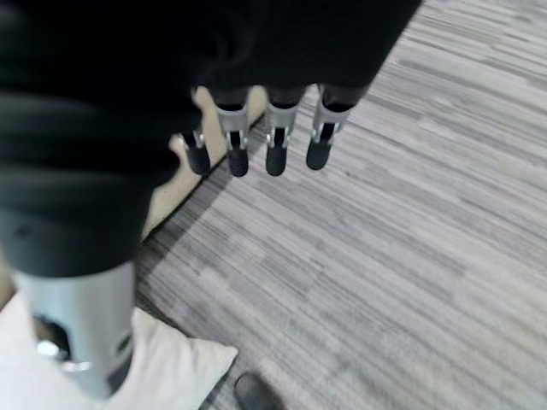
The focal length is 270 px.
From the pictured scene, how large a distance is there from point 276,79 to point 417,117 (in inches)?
33.05

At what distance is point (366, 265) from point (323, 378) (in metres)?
0.246

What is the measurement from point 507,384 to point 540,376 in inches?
2.46

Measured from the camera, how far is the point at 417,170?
683 millimetres

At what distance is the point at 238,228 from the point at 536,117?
0.840 meters

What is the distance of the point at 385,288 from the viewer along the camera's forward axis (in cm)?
57.0

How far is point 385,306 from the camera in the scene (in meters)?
0.555

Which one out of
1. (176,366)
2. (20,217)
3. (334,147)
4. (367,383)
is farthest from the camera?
(334,147)

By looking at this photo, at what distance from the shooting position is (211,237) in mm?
682

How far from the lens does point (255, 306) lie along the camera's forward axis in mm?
592

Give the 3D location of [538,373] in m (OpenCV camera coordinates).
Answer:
(0.493, 0.277, 0.466)

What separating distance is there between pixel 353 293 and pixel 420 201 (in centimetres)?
28.1

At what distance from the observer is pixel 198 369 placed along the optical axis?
1.517 ft

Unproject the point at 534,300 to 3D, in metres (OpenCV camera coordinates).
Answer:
(0.533, 0.160, 0.518)

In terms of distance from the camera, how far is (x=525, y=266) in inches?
21.58

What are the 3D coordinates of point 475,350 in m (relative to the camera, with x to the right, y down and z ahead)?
(0.399, 0.246, 0.499)

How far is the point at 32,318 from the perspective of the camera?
0.198 ft

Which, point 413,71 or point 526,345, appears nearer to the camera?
point 526,345

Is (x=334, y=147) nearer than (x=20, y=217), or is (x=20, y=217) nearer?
(x=20, y=217)

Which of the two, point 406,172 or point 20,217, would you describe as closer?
point 20,217

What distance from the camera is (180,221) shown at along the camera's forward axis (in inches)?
28.21

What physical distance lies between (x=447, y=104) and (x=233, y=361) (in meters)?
0.869

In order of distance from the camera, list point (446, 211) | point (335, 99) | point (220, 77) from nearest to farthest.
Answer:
point (220, 77)
point (335, 99)
point (446, 211)
